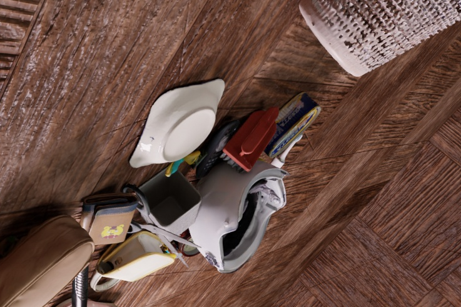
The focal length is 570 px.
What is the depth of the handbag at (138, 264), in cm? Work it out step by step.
Edge pixels: (90, 286), (167, 249)
Physical size across the line of sight: about 17.3 cm
Size in the image = sqrt((167 - 90)^2 + (286 - 249)^2) = 85 px
Depth = focal length * physical size / size in the image = 570 * 17.3 / 85 = 116.0 cm
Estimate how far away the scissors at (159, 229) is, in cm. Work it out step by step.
Edge pixels: (129, 184), (193, 247)
Physical size across the line of sight: about 15.2 cm
Size in the image = sqrt((193 - 129)^2 + (247 - 184)^2) = 90 px
Depth = focal length * physical size / size in the image = 570 * 15.2 / 90 = 96.3 cm
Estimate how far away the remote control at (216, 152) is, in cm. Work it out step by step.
Edge pixels: (235, 119), (197, 179)
Physical size across the line of sight: about 13.1 cm
Size in the image = sqrt((235 - 197)^2 + (179 - 119)^2) = 71 px
Depth = focal length * physical size / size in the image = 570 * 13.1 / 71 = 105.2 cm
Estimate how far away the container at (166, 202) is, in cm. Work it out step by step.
Edge pixels: (152, 176), (189, 227)
Physical size across the line of sight: about 11.4 cm
Size in the image = sqrt((189 - 152)^2 + (227 - 176)^2) = 63 px
Depth = focal length * physical size / size in the image = 570 * 11.4 / 63 = 103.1 cm
